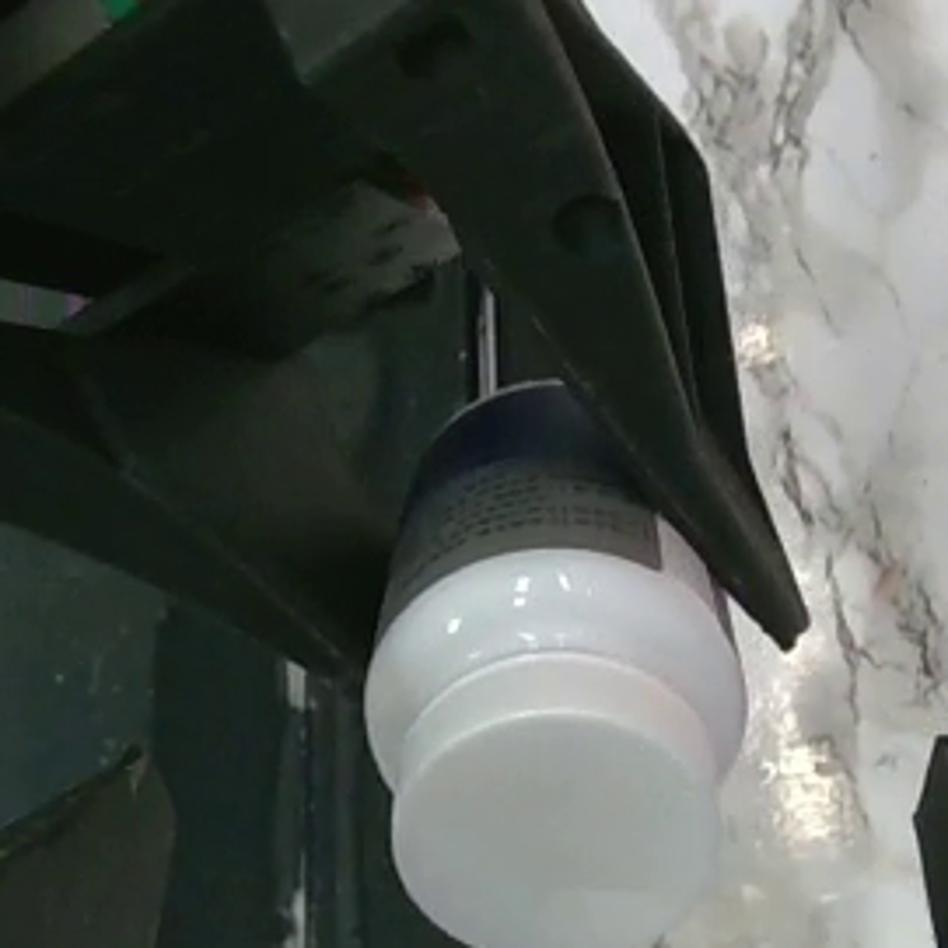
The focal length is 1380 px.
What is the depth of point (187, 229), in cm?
16.7
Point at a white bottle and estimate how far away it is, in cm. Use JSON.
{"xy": [554, 708], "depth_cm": 15.2}
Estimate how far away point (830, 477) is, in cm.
39.0
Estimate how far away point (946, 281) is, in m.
0.388
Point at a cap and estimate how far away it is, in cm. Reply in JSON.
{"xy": [554, 778], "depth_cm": 15.6}
